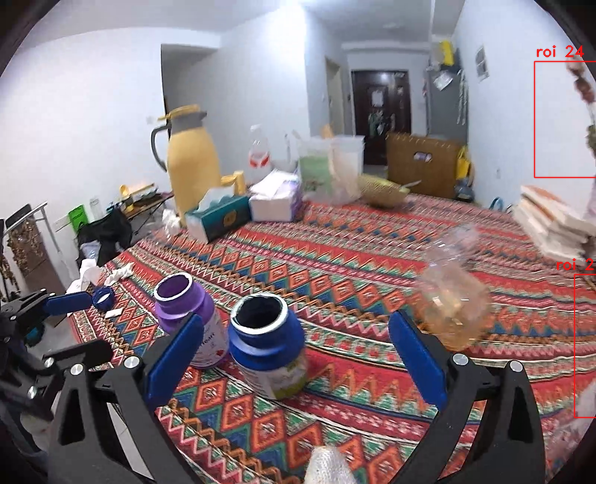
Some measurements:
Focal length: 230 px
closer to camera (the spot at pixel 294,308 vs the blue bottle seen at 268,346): The blue bottle seen at 268,346
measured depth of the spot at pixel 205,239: 0.46 meters
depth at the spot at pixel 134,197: 1.94 meters
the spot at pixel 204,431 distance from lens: 0.15 meters
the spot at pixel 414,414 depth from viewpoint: 0.15 meters
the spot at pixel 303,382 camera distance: 0.18 meters
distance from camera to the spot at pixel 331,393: 0.18 meters
